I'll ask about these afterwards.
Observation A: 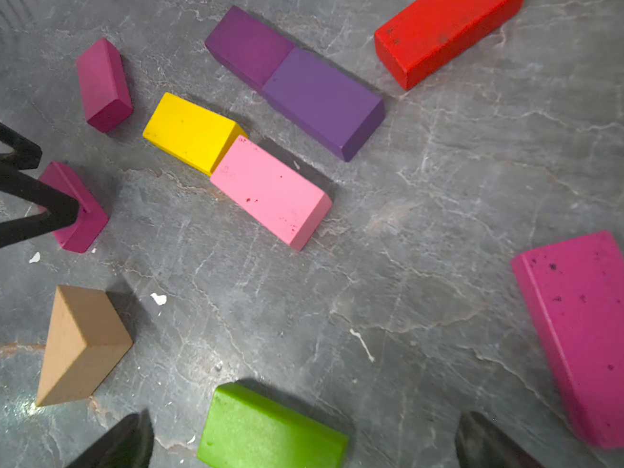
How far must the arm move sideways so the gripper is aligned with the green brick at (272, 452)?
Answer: left by 14 mm
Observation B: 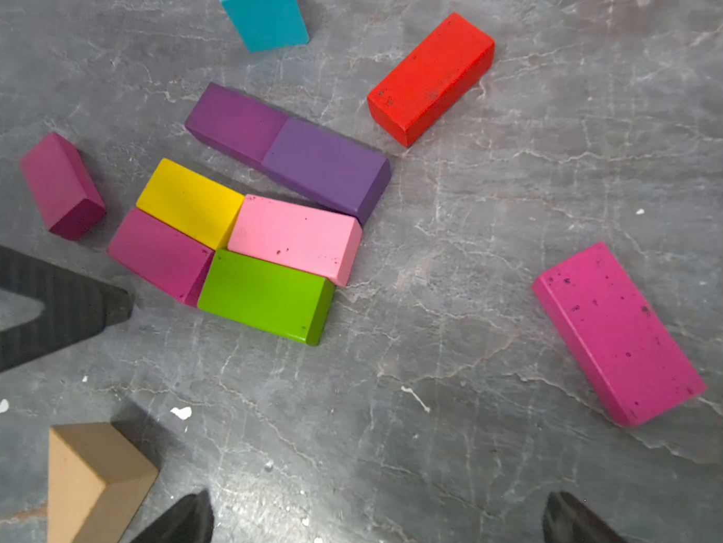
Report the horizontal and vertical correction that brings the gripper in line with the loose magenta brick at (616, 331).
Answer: right by 87 mm and up by 23 mm
